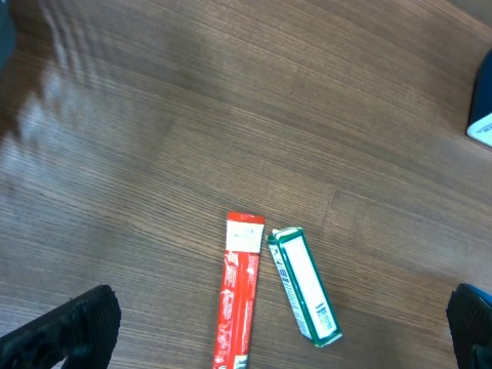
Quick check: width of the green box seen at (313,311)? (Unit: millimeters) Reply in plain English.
The green box seen at (313,311) is approximately 31 millimeters in width.
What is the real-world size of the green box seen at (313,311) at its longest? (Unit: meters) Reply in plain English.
The estimated length of the green box seen at (313,311) is 0.099 meters.
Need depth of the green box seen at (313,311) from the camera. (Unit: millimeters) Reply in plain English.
The z-distance from the camera to the green box seen at (313,311) is 268 millimeters.
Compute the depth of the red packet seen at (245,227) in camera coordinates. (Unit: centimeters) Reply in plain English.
The depth of the red packet seen at (245,227) is 28.9 centimeters.
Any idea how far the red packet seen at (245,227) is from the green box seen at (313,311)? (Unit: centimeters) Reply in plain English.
The distance of the red packet seen at (245,227) from the green box seen at (313,311) is about 8.9 centimeters.
